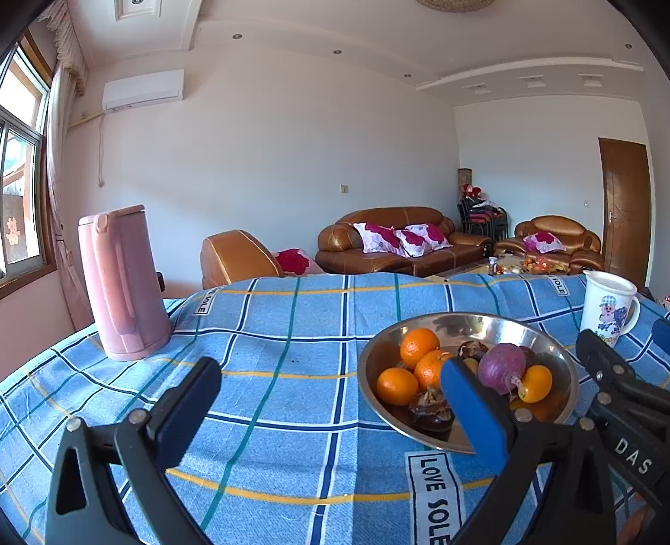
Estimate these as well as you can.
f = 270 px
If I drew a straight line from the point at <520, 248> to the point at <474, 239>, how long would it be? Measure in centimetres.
65.0 centimetres

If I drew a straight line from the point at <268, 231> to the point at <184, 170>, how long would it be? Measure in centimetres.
102.7 centimetres

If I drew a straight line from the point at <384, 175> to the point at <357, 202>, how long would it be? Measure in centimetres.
57.2 centimetres

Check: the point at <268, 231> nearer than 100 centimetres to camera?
Nope

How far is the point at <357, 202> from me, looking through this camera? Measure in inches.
119.1 inches

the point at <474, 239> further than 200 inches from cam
Nope

